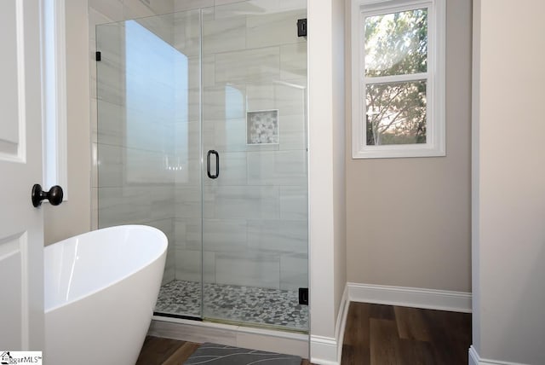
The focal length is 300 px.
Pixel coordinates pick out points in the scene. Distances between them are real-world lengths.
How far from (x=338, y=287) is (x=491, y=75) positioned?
140 cm

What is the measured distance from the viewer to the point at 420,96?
2.45m

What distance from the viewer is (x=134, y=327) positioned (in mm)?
1084

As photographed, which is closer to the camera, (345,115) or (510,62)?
(510,62)

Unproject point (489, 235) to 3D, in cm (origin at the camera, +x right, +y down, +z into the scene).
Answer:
(103, 25, 144)

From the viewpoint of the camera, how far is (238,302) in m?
2.25

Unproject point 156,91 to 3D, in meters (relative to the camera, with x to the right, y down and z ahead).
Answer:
(-0.97, -0.76, 2.54)

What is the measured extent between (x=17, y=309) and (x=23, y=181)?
0.31m

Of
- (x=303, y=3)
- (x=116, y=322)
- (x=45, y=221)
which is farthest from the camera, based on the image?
(x=303, y=3)

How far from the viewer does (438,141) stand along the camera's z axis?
7.71 ft

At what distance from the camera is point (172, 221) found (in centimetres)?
264

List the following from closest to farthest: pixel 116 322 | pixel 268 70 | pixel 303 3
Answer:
1. pixel 116 322
2. pixel 303 3
3. pixel 268 70

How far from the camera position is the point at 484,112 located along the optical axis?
143cm

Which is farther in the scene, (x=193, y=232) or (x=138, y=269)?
(x=193, y=232)

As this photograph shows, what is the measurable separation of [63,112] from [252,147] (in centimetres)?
129

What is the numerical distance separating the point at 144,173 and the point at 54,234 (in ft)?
2.74

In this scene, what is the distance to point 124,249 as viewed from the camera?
1.51 metres

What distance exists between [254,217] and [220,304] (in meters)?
0.73

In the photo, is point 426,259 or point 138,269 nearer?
point 138,269

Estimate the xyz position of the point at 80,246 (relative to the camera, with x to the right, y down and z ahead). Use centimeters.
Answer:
(-96, 32, 152)

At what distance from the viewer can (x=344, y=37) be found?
2438 mm

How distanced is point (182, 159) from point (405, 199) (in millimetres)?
1882

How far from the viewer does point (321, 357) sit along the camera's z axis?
1.65 meters
